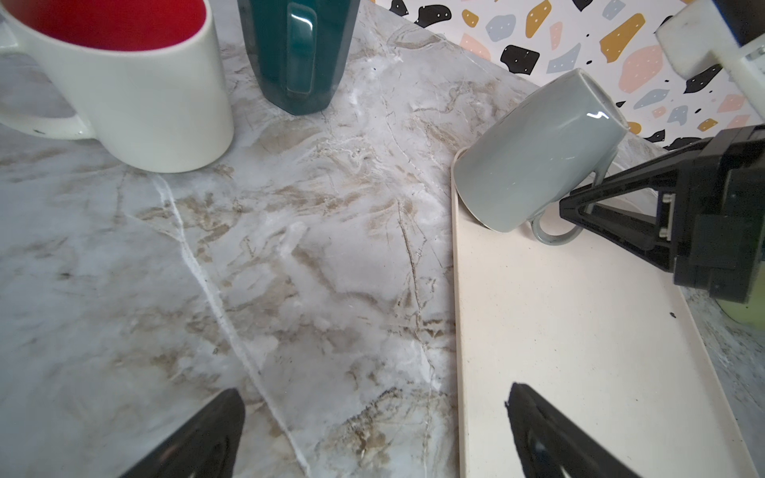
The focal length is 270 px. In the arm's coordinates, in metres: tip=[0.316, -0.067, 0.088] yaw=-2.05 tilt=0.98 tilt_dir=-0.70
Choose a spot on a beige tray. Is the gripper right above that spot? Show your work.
Beige tray: at (575, 321)
Going straight down, the gripper lands at: (338, 399)
Offset right in the image ≈ 0.205 m
Offset up in the image ≈ 0.056 m
Image right, in the arm's axes = (cos(yaw), sin(yaw)) = (cos(-2.05), sin(-2.05)) = (-0.461, -0.887)
Image up, in the arm's axes = (-sin(yaw), cos(yaw)) = (0.887, -0.461)
Move = offset right × image right + offset up × image up = 0.205 × (-0.461, -0.887) + 0.056 × (0.887, -0.461) = (-0.045, -0.208) m
Goal = tip + move = (0.316, -0.067) + (-0.045, -0.208) = (0.271, -0.275) m
Distance to move = √((-0.045)² + (-0.208)²) = 0.213 m
Lined up (within 0.02 m)? 0.213 ≥ 0.02, so no
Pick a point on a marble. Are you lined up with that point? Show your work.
Marble: at (261, 273)
Going straight down, the gripper lands at: (338, 399)
Offset right in the image ≈ -0.057 m
Offset up in the image ≈ 0.070 m
Image right, in the arm's axes = (cos(yaw), sin(yaw)) = (cos(-2.05), sin(-2.05)) = (-0.461, -0.887)
Image up, in the arm's axes = (-sin(yaw), cos(yaw)) = (0.887, -0.461)
Move = offset right × image right + offset up × image up = -0.057 × (-0.461, -0.887) + 0.070 × (0.887, -0.461) = (0.088, 0.018) m
Goal = tip + move = (0.316, -0.067) + (0.088, 0.018) = (0.404, -0.049) m
Distance to move = √(0.088² + 0.018²) = 0.090 m
Lined up (within 0.02 m)? 0.090 ≥ 0.02, so no
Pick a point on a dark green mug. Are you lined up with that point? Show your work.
Dark green mug: at (299, 34)
Going straight down, the gripper lands at: (338, 399)
Offset right in the image ≈ -0.049 m
Offset up in the image ≈ 0.164 m
Image right, in the arm's axes = (cos(yaw), sin(yaw)) = (cos(-2.05), sin(-2.05)) = (-0.461, -0.887)
Image up, in the arm's axes = (-sin(yaw), cos(yaw)) = (0.887, -0.461)
Move = offset right × image right + offset up × image up = -0.049 × (-0.461, -0.887) + 0.164 × (0.887, -0.461) = (0.168, -0.032) m
Goal = tip + move = (0.316, -0.067) + (0.168, -0.032) = (0.484, -0.099) m
Distance to move = √(0.168² + (-0.032)²) = 0.171 m
Lined up (within 0.02 m)? 0.171 ≥ 0.02, so no
